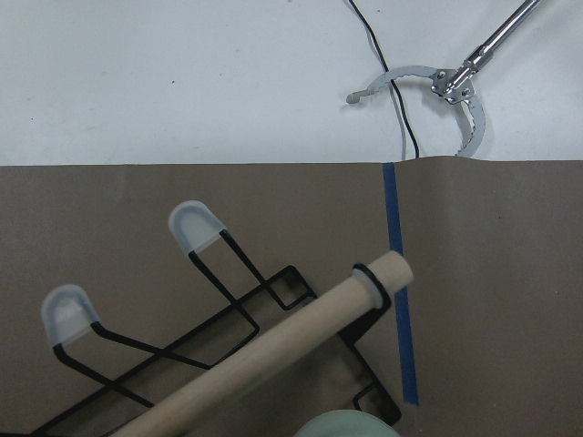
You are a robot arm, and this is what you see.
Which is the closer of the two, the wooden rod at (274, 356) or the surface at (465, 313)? wooden rod at (274, 356)
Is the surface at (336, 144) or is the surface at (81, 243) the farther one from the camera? surface at (336, 144)
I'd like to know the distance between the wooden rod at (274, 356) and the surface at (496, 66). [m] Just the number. 0.531
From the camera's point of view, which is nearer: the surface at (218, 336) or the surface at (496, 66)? surface at (218, 336)
